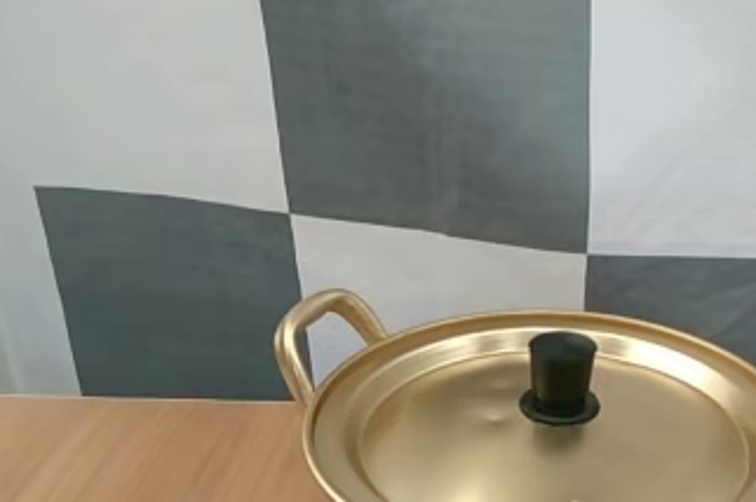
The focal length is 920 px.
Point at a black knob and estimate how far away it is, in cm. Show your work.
Pixel: (559, 399)
Edge pixels: (558, 331), (558, 423)
Span in pixels = 423 - 331 = 92 px
Physical span ≈ 3.2 cm
Distance = focal length * physical span / span in pixels = 920 * 3.2 / 92 = 32.0 cm
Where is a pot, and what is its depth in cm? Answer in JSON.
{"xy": [597, 470], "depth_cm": 29.6}
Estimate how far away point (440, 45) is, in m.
0.428
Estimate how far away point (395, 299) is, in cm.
48.1
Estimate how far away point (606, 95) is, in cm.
43.1
